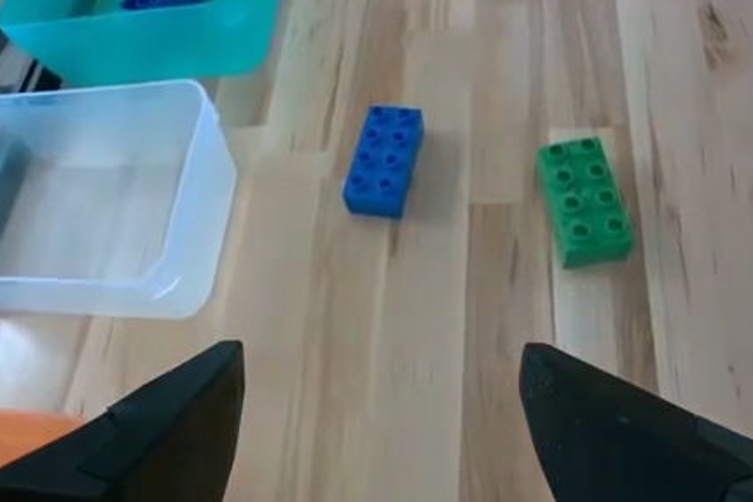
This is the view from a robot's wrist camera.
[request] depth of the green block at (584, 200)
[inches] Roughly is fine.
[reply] approx. 11 in
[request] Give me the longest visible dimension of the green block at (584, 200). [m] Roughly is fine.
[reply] approx. 0.07 m
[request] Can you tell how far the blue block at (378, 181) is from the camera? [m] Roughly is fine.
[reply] approx. 0.31 m
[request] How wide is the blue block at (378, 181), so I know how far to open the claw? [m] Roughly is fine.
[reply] approx. 0.03 m
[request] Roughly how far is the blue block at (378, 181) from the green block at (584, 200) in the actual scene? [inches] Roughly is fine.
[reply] approx. 4 in
